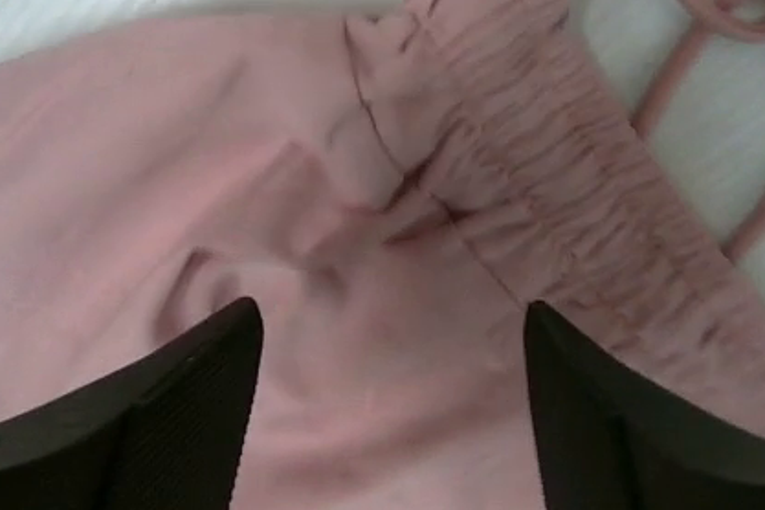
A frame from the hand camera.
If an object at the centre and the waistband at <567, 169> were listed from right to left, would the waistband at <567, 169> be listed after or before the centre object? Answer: Before
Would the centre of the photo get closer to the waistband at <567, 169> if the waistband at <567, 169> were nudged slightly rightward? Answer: No
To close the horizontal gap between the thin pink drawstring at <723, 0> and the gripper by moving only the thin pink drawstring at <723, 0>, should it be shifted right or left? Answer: Left
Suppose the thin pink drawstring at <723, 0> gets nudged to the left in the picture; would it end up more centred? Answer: Yes
